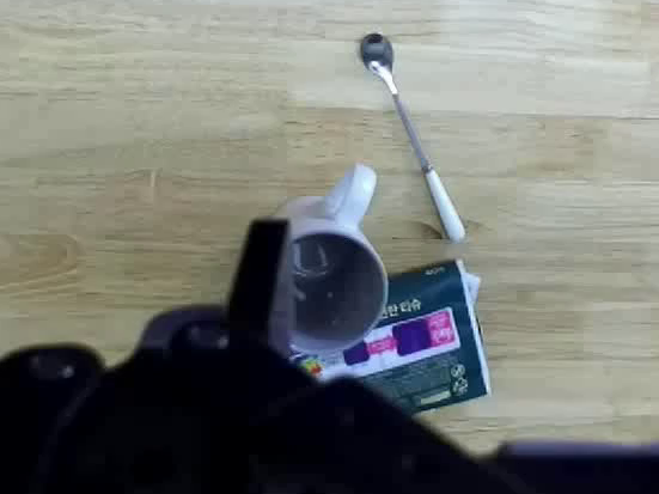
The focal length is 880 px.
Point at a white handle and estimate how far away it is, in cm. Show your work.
Pixel: (435, 182)
Edge pixels: (430, 170), (458, 241)
Span in pixels = √((458 - 430)² + (241 - 170)²) = 76 px
Actual span ≈ 6.1 cm
Distance from the camera = focal length × actual span / span in pixels = 880 × 6.1 / 76 = 70.6 cm
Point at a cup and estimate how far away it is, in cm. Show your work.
Pixel: (340, 281)
Edge pixels: (326, 195), (342, 348)
Span in pixels = √((342 - 326)² + (348 - 195)²) = 154 px
Actual span ≈ 10.6 cm
Distance from the camera = focal length × actual span / span in pixels = 880 × 10.6 / 154 = 60.6 cm
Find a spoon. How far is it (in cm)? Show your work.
Pixel: (377, 54)
Edge pixels: (368, 35), (464, 236)
Span in pixels = √((464 - 368)² + (236 - 35)²) = 223 px
Actual span ≈ 17.5 cm
Distance from the camera = focal length × actual span / span in pixels = 880 × 17.5 / 223 = 69.1 cm
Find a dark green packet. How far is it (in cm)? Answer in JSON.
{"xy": [419, 359], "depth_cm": 67.8}
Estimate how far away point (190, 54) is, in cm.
64.6
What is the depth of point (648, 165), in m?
0.703
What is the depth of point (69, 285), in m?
0.667
